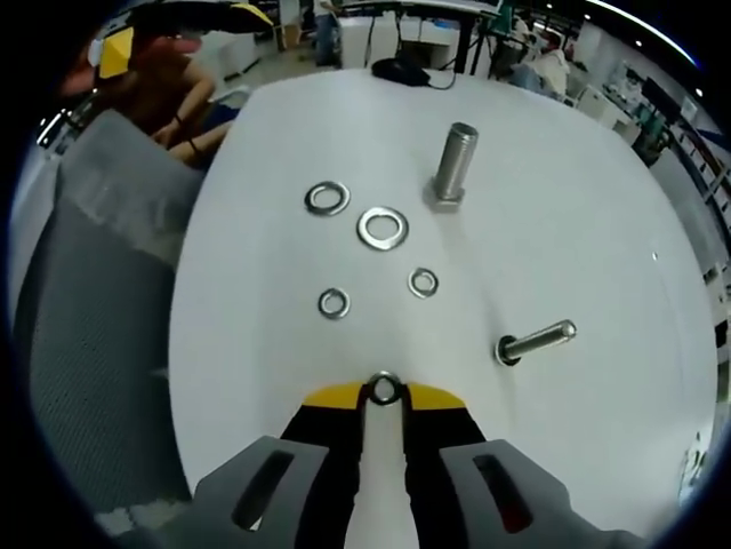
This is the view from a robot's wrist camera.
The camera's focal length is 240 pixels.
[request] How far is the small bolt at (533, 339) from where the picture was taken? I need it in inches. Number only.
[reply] 3.8
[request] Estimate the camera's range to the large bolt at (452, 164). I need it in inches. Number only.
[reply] 5.5
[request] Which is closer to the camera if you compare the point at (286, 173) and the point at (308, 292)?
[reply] point at (308, 292)
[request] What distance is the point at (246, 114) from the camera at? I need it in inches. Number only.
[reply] 10.5
